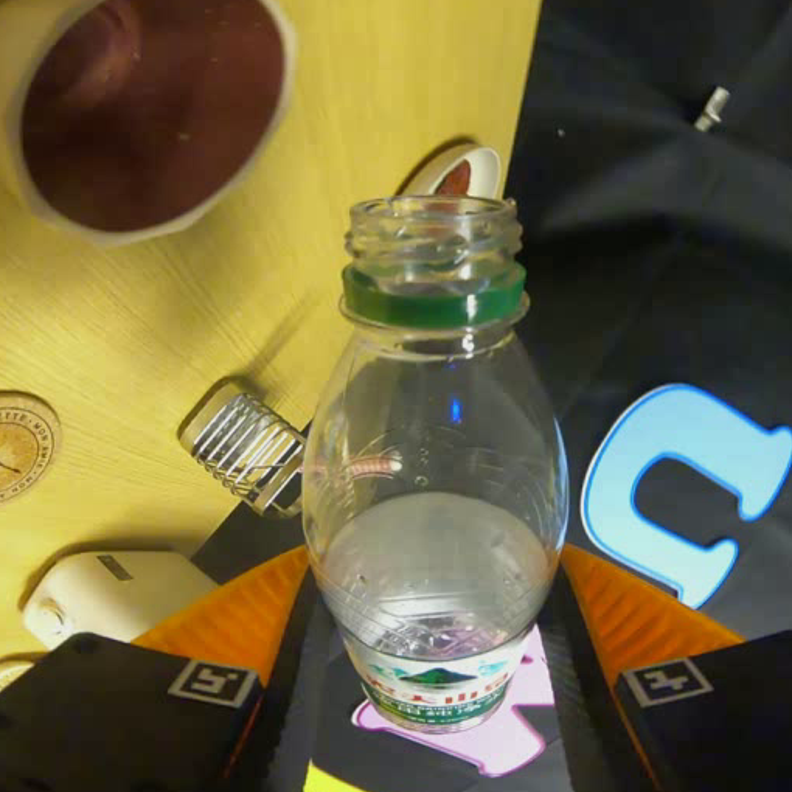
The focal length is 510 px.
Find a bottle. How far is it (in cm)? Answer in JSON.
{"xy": [432, 448], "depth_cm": 9.2}
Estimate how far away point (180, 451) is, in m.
0.400
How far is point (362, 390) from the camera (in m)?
0.094
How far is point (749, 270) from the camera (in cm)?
76.4
